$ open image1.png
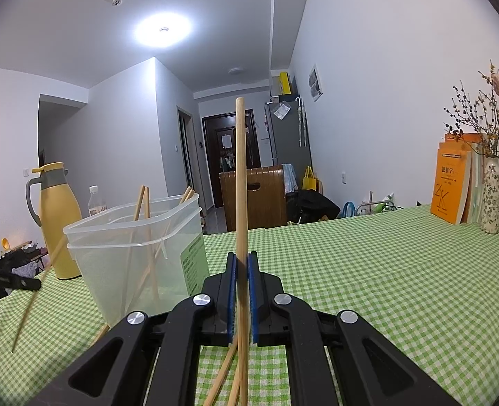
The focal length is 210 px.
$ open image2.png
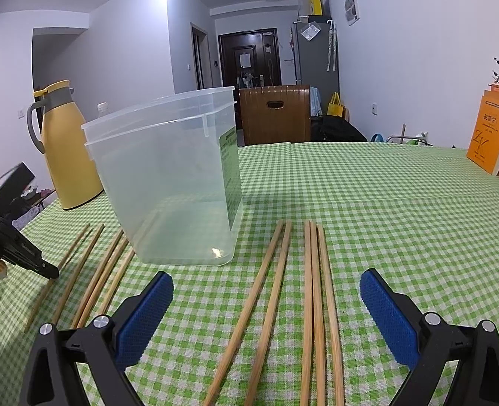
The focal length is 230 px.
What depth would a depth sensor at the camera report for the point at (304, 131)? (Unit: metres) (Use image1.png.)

2.92

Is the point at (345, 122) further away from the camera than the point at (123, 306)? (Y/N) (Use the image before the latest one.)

Y

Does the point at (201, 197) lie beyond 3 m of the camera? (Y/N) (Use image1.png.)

Y

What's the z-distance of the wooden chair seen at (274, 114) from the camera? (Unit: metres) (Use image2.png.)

1.21

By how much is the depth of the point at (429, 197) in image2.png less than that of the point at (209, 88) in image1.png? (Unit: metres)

3.87

